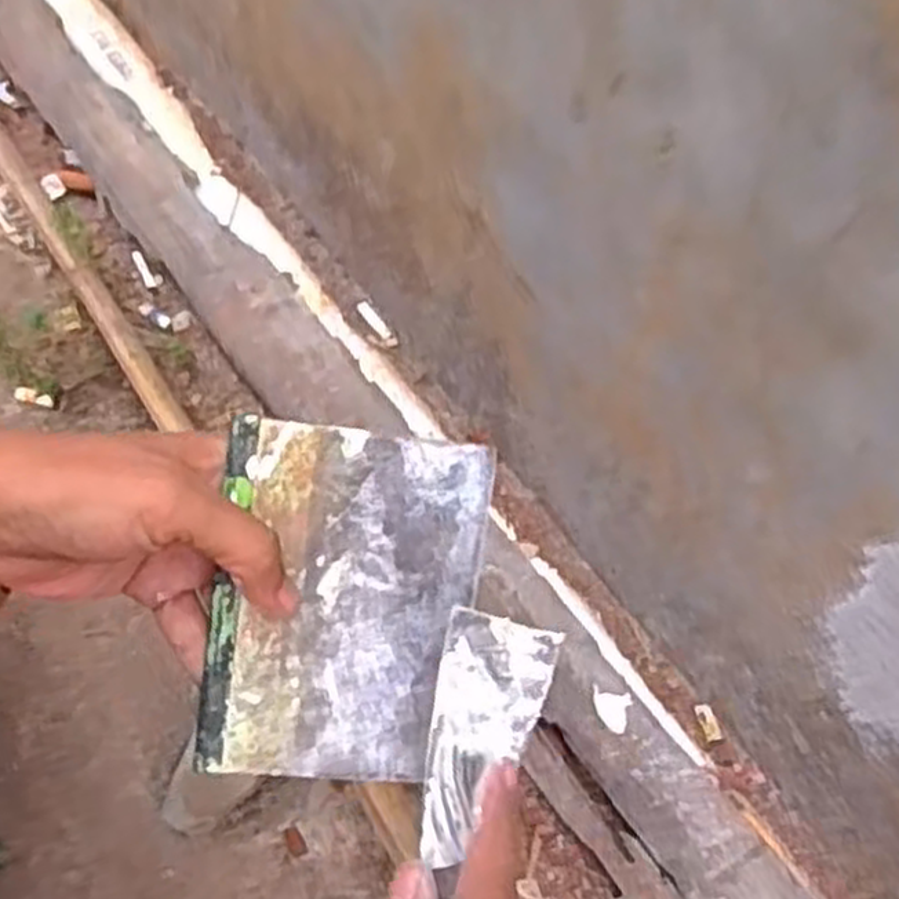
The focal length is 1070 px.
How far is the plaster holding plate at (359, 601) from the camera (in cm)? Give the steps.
Endpoints: (362, 430), (322, 780)
Physical size ≈ 11.7 cm
Apparent size = sqrt((362 - 322)^2 + (780 - 430)^2) = 352 px
Depth = focal length * physical size / apparent size = 1070 * 11.7 / 352 = 35.6 cm
